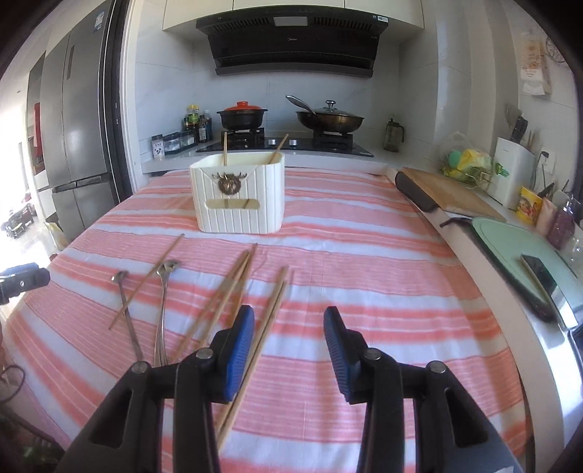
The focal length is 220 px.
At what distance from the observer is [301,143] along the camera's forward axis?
3.179ft

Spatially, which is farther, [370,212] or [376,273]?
[370,212]

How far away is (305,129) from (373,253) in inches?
43.66

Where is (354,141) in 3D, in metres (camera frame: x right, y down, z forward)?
(0.401, -0.665, 1.190)

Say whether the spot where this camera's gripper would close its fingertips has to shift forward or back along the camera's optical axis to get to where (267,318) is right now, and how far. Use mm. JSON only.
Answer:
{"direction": "forward", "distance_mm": 117}

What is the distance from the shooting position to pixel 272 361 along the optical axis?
20.2 cm

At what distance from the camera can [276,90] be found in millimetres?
1062

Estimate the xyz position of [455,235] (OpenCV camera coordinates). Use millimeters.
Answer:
(314, -29, 332)

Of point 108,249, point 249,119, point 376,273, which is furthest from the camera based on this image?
point 249,119

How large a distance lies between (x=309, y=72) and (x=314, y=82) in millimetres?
73

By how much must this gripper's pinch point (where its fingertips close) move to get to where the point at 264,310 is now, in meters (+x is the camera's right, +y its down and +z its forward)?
(-0.028, 0.032, 0.127)

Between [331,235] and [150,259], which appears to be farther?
[331,235]

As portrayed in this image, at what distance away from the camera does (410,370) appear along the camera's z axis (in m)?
0.068

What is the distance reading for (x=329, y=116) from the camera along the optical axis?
0.800 meters

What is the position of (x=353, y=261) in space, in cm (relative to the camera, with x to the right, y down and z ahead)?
(10.2, 1.5, 33.5)

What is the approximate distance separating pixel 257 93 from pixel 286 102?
0.591ft

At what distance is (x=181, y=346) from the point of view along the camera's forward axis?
0.206 meters

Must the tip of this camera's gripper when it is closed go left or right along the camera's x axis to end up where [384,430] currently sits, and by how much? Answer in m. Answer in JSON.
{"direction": "right", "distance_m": 0.025}

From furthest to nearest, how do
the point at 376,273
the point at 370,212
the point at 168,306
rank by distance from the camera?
the point at 370,212, the point at 376,273, the point at 168,306

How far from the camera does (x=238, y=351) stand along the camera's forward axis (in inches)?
3.29

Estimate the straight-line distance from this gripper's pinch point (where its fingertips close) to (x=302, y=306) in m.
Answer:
0.138

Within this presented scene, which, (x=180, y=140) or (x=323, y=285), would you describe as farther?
(x=180, y=140)

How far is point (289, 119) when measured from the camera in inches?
45.83

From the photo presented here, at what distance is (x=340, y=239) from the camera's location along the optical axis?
0.387 meters

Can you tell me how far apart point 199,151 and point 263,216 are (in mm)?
714

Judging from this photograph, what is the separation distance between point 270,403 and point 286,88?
140.1cm

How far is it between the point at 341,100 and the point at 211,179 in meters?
1.136
